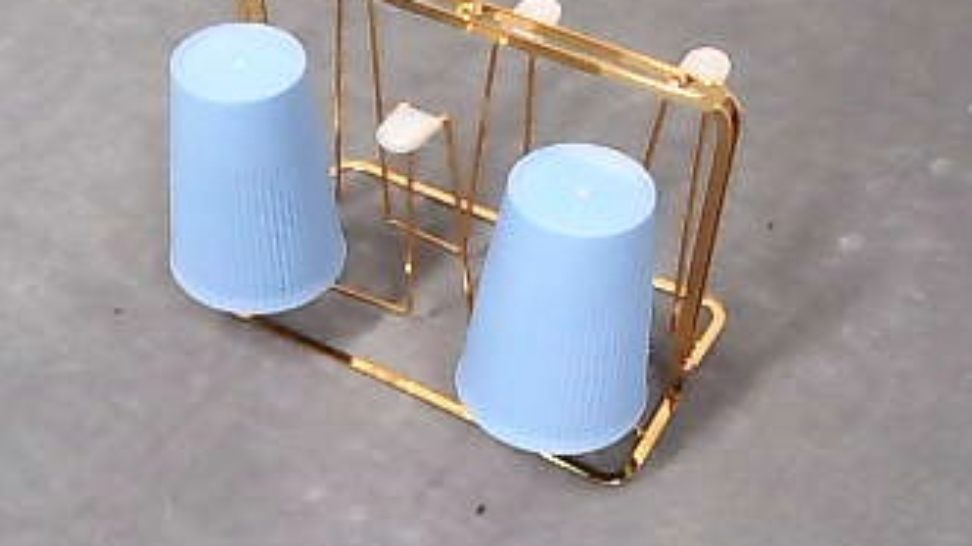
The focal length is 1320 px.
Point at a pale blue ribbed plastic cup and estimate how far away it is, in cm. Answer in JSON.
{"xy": [259, 248], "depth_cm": 55.7}
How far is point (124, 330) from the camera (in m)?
0.645
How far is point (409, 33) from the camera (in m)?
0.789
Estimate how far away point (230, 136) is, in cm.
51.7
